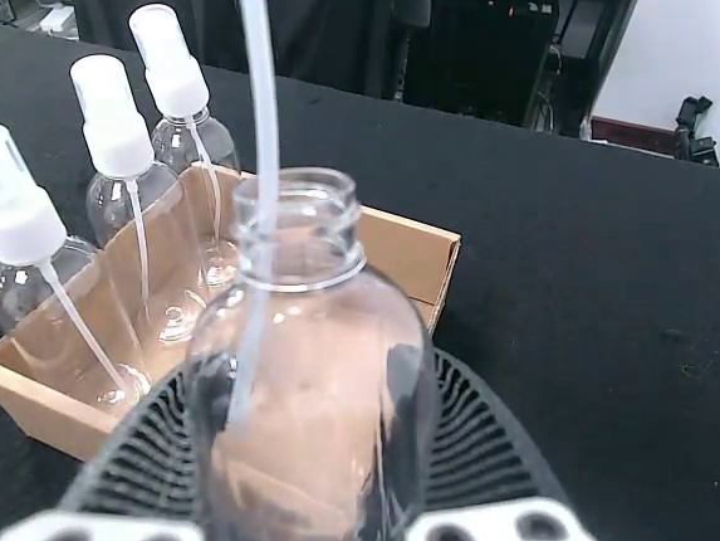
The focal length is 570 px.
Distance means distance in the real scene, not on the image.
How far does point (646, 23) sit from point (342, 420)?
62.03 inches

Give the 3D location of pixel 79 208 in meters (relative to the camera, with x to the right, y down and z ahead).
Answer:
(-0.166, -0.037, 0.334)

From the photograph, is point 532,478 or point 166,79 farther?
point 166,79

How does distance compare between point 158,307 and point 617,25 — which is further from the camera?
point 617,25

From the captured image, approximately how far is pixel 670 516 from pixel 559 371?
0.237 ft

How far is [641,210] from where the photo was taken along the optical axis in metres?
0.352

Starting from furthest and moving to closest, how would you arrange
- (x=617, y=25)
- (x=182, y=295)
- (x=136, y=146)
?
(x=617, y=25) → (x=182, y=295) → (x=136, y=146)

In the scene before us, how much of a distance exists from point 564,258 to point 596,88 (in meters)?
1.359

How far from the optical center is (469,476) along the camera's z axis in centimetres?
9.0

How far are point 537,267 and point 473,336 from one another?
0.064 m

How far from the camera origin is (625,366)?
11.12 inches

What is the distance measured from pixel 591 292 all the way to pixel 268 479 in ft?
0.843

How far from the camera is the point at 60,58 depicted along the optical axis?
0.437 metres

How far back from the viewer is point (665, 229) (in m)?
0.342

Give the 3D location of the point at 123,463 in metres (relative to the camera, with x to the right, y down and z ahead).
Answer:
(-0.036, 0.030, 0.088)

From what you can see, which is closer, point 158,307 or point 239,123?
point 158,307

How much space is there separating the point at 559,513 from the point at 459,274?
23.7cm

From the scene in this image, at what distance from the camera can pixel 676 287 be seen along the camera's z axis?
0.313 m

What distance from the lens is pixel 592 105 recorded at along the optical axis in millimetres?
1511

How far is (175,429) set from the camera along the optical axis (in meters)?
0.099

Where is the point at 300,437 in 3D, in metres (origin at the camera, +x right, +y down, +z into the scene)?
(-0.010, 0.028, 0.096)

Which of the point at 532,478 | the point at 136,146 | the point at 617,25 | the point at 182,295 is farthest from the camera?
the point at 617,25

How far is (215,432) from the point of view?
9.7 centimetres
